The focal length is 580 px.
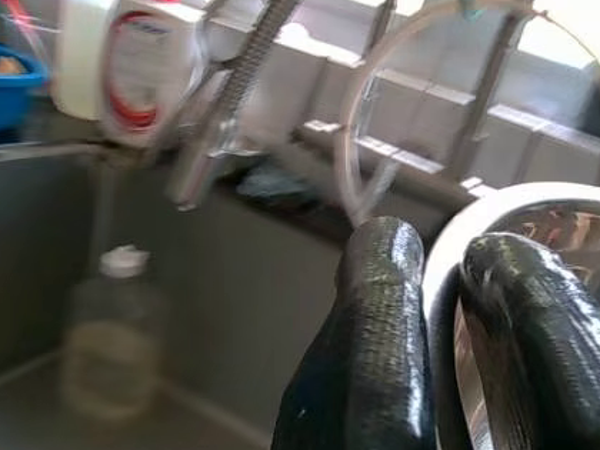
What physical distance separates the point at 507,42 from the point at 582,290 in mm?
385

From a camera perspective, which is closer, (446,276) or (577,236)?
(446,276)

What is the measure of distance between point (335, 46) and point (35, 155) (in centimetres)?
30.6

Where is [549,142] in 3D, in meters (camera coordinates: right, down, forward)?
(0.200, -0.066, 0.442)

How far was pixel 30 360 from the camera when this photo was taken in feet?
1.97

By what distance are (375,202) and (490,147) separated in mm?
106

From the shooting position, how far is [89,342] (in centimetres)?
54.6

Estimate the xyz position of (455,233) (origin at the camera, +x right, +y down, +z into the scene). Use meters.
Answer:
(0.030, 0.002, 0.106)

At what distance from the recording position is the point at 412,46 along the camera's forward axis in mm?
464

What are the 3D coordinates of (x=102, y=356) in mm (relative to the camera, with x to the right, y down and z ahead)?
(-181, 122, 554)

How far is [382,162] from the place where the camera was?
0.46m

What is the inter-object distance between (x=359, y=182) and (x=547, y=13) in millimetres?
187

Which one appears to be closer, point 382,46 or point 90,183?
point 382,46

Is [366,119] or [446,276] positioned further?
[366,119]

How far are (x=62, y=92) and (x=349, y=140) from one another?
0.33 m

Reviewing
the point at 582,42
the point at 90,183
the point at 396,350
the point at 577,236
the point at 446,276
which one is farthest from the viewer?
the point at 90,183

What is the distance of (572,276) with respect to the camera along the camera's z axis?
0.240 feet

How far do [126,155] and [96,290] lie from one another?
0.442ft

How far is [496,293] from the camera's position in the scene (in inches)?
3.03

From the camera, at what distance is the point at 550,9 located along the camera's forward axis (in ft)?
1.28

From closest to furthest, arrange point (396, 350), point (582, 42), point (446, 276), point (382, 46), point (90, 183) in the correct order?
point (396, 350) < point (446, 276) < point (582, 42) < point (382, 46) < point (90, 183)

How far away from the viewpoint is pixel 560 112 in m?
0.49

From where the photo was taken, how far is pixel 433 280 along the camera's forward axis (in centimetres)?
9.3
